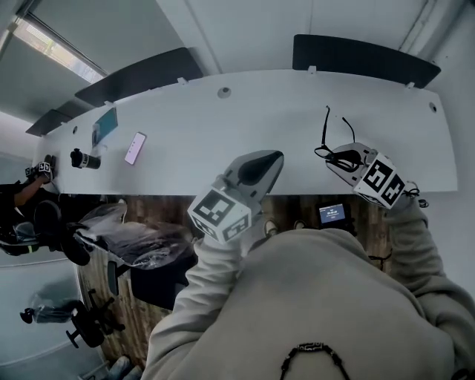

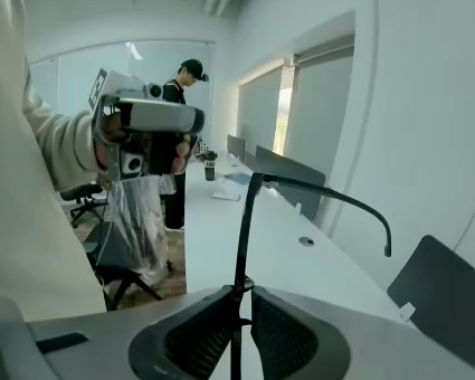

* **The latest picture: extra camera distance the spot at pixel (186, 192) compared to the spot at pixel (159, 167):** 31.3 in
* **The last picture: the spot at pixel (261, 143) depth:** 66.5 in
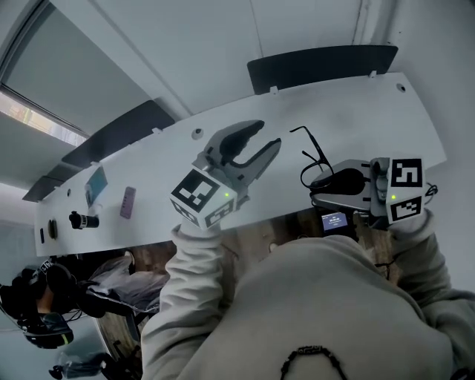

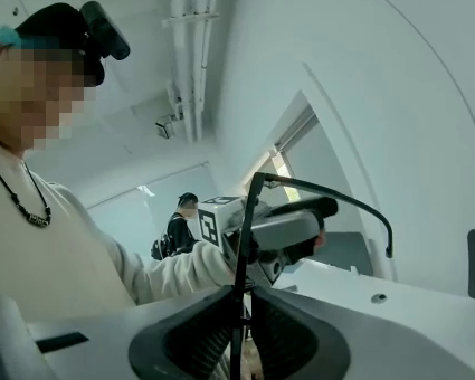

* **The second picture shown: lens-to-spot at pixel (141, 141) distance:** 8.0 in
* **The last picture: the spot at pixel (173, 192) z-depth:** 95.2 in
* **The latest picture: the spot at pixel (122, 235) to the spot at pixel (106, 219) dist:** 13.7 in
